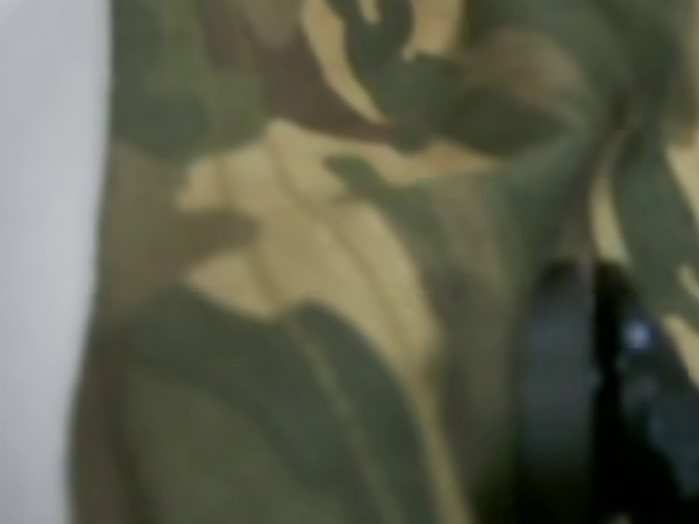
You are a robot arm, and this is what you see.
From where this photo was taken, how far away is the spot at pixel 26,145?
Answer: 185 mm
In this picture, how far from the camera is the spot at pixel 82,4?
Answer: 176 mm
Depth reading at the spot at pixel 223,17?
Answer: 164 mm
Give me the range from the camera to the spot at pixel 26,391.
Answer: 179 mm
